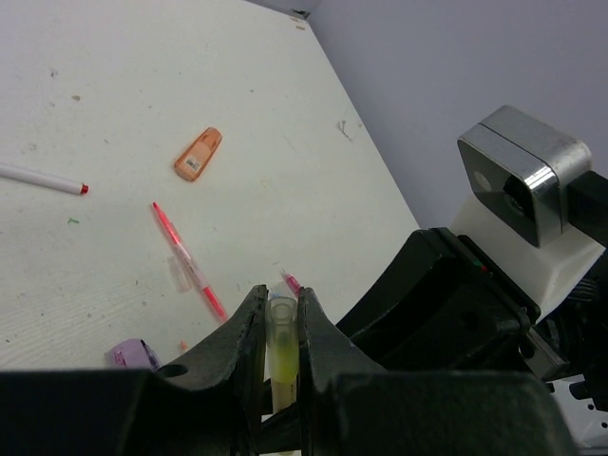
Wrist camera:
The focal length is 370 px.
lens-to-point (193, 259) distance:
35 cm
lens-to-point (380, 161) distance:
73 cm
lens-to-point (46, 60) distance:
33 cm
